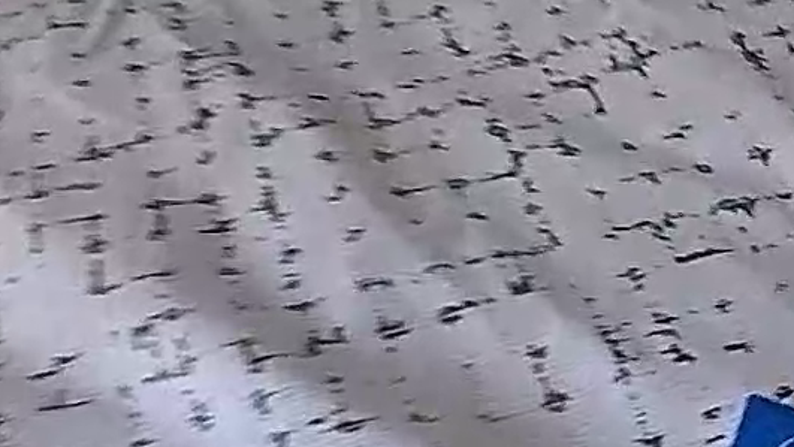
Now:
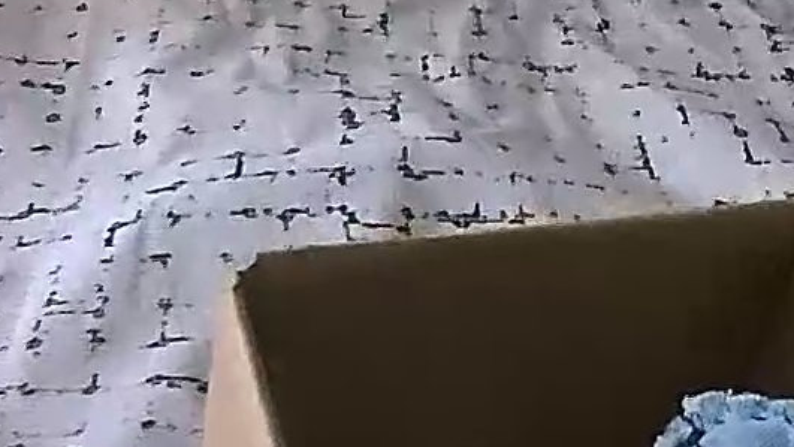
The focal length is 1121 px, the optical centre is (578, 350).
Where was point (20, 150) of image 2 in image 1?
out of view
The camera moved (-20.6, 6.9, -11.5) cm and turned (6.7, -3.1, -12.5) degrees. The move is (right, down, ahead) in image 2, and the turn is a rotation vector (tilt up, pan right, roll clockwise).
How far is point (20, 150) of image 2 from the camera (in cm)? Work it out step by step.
Same point in image 1: out of view, so can't triangulate
Depth by eye ~ 41.1 cm
